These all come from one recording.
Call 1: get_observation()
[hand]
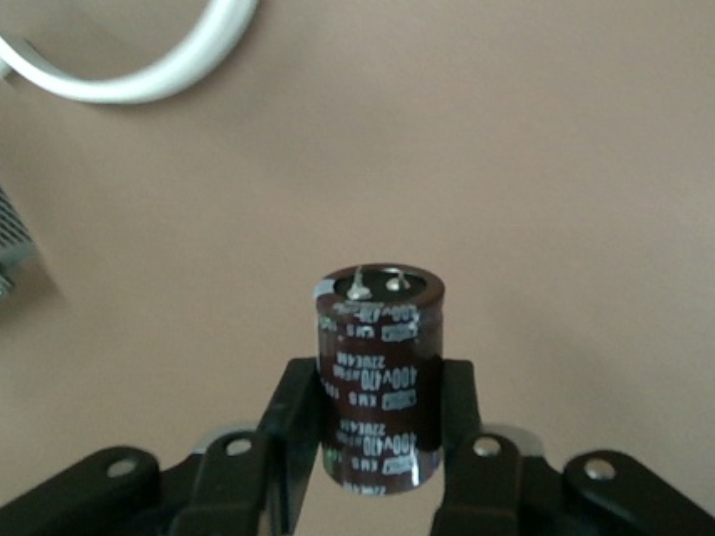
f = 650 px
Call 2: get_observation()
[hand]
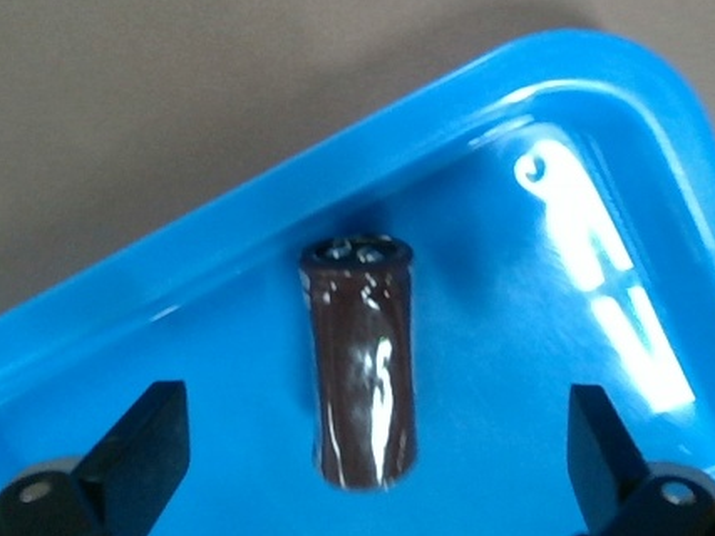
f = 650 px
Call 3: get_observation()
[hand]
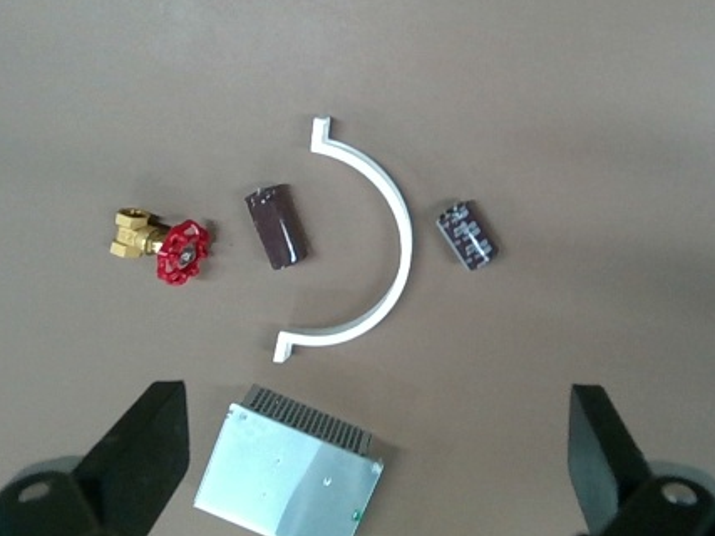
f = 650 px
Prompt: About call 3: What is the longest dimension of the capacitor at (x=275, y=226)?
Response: 6.4 cm.

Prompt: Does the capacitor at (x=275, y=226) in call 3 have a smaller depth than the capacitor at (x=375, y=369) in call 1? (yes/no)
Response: No.

